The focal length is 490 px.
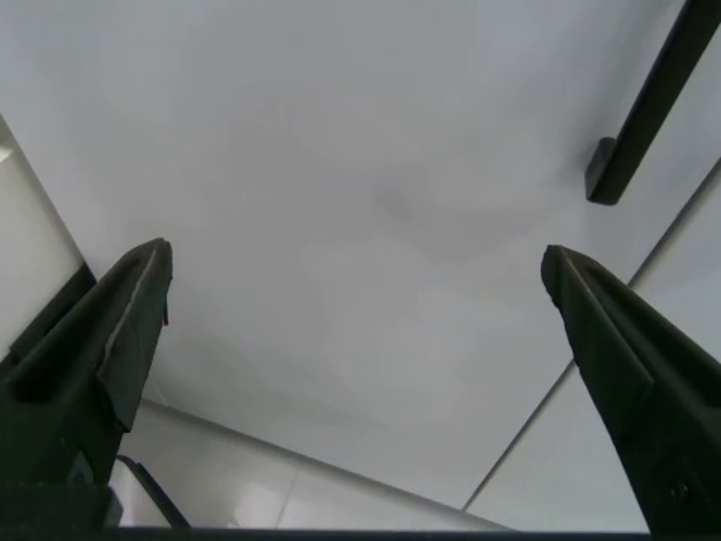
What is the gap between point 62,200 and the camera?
0.373 meters

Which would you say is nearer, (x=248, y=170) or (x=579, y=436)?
(x=248, y=170)

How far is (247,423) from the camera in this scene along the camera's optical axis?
610 millimetres

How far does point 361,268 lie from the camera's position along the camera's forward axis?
0.327 meters

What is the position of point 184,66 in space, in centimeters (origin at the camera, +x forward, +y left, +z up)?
(24.6, 9.1, 10.5)

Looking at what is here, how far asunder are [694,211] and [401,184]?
136 mm

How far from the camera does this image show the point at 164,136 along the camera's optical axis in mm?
286

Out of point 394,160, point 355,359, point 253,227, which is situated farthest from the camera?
point 355,359

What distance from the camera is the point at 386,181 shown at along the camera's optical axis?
0.879ft

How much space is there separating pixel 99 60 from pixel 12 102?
9.7cm

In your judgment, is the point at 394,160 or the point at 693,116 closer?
the point at 693,116

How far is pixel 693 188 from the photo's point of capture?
0.228 metres

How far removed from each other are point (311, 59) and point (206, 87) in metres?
0.065

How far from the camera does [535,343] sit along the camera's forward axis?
0.333 metres

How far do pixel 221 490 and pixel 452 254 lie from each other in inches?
22.23

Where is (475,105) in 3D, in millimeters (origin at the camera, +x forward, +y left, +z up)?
(224, -51, 74)

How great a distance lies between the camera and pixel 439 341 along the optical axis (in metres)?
0.362

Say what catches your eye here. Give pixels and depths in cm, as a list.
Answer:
- cabinet door (370, 151): 25.5 cm
